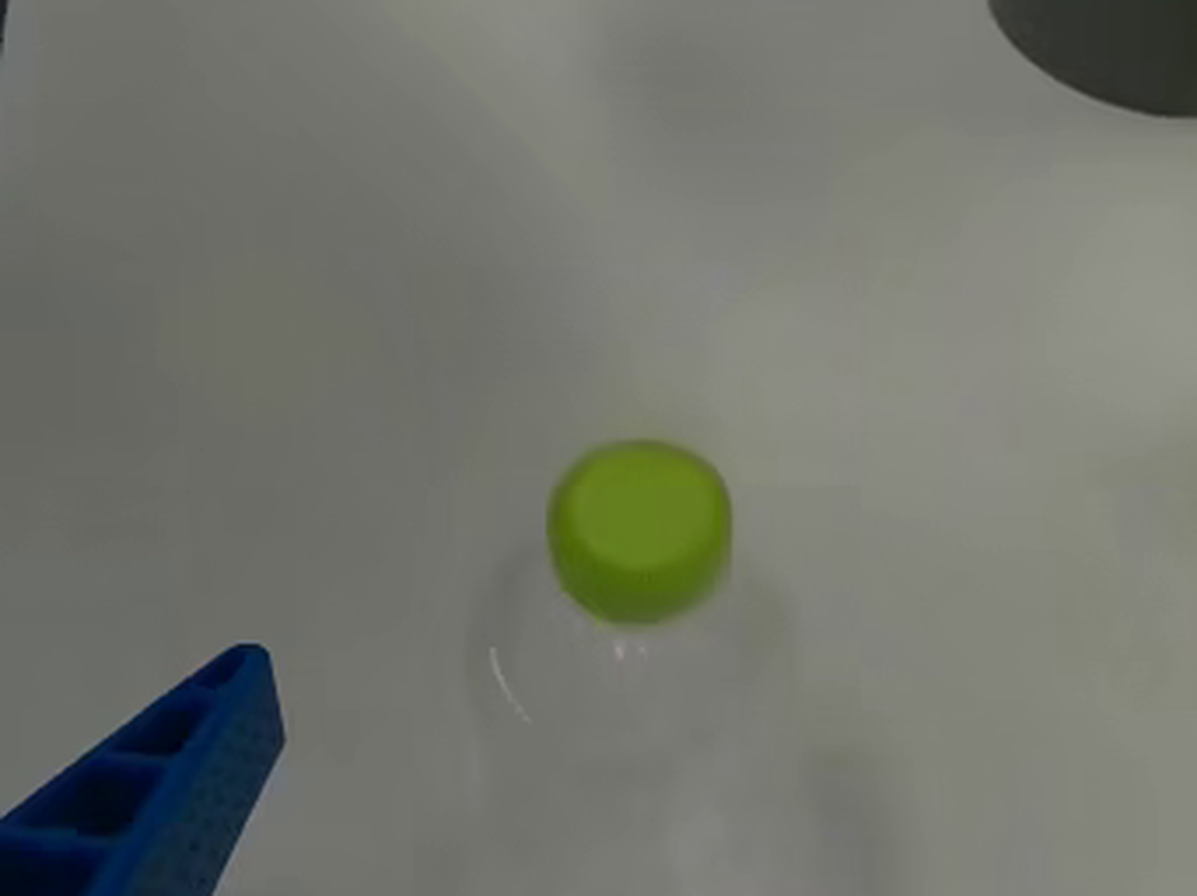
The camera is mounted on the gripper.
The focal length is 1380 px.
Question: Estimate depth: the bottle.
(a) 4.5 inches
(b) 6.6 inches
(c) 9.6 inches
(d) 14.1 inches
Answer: (c)

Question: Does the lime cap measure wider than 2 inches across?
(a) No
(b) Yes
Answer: (a)

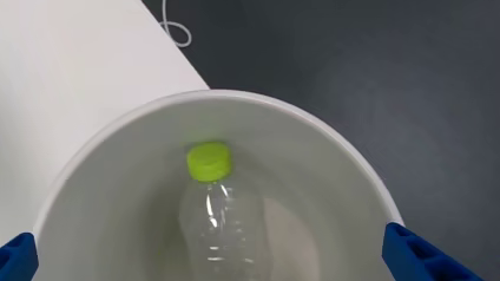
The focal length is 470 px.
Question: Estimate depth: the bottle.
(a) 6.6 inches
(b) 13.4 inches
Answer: (b)

